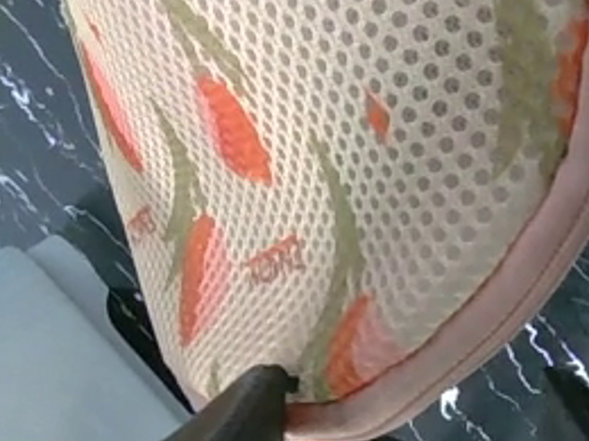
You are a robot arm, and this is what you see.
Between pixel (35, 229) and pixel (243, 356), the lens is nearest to pixel (243, 356).
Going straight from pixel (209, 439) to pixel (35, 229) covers 47.2 centimeters.
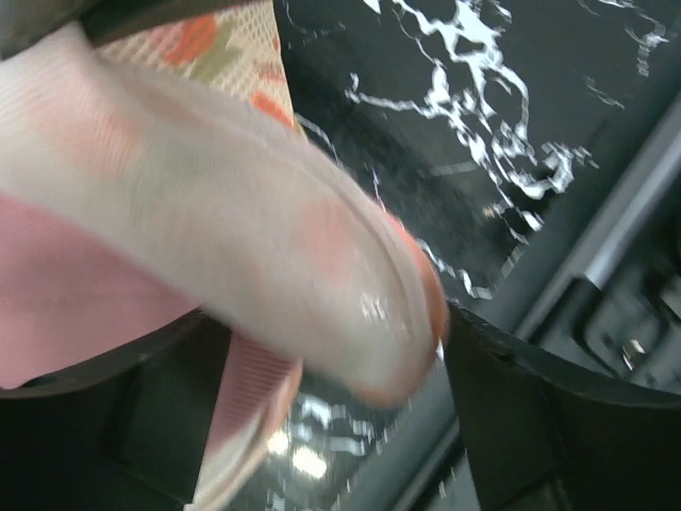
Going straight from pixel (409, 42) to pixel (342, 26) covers 3.3 centimeters.
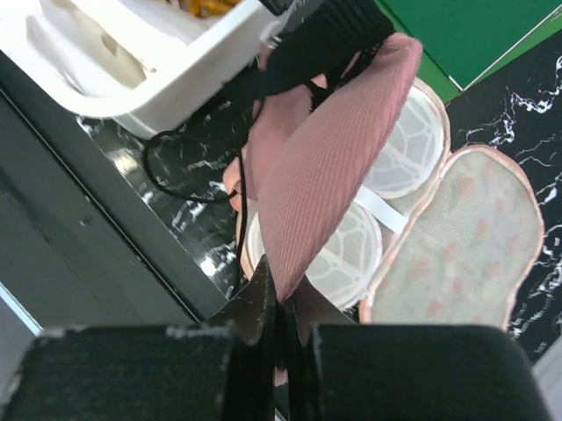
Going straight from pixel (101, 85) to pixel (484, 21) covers 45.9 centimeters.
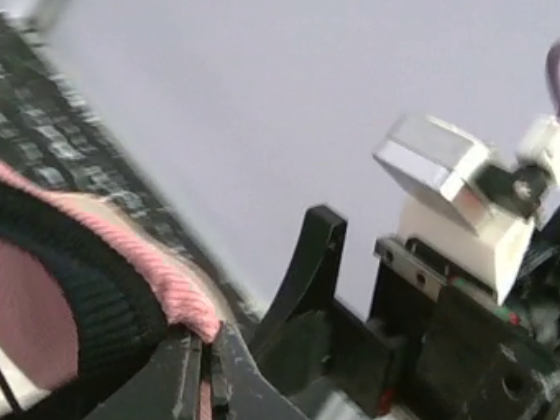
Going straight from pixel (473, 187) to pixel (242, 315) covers 64.9 centimeters.
